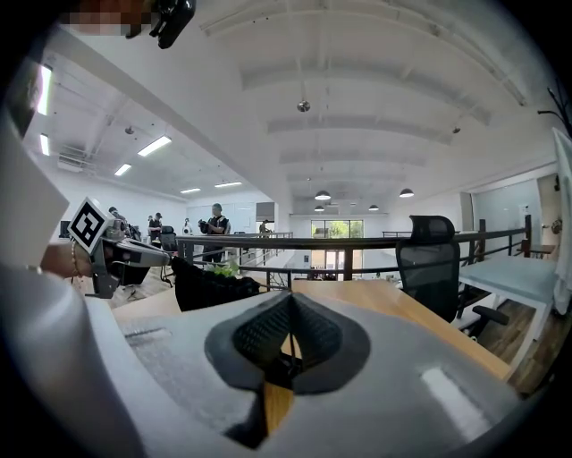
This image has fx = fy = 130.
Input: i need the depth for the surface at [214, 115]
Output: Estimated at 51.6 inches.
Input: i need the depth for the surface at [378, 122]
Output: Estimated at 100.6 inches.
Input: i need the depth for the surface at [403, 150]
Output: Estimated at 126.0 inches.
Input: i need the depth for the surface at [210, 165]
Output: Estimated at 154.6 inches.
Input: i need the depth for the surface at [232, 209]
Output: Estimated at 210.0 inches.
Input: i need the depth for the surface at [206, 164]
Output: Estimated at 151.7 inches.
